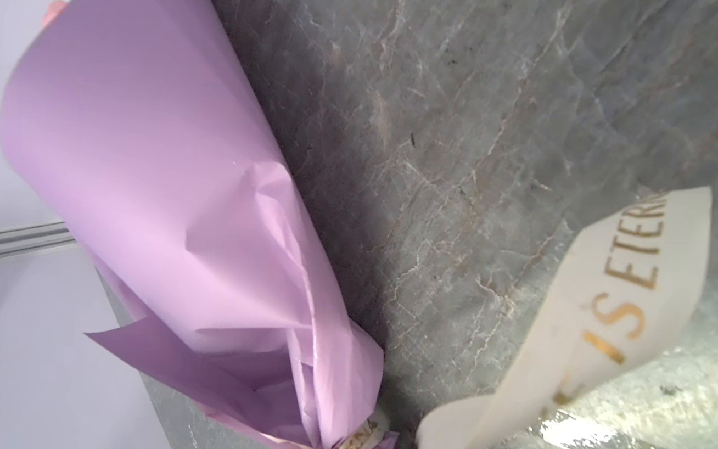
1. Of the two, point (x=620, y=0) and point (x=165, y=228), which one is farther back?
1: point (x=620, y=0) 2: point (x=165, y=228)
2
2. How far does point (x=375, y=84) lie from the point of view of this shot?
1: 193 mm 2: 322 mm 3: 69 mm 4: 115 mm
1
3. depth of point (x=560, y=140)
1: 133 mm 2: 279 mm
1
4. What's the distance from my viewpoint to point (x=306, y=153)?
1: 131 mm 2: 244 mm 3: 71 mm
2
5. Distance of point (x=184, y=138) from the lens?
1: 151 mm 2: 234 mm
1
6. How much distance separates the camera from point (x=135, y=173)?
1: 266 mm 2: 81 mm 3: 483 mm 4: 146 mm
4
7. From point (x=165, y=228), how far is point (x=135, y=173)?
20 mm
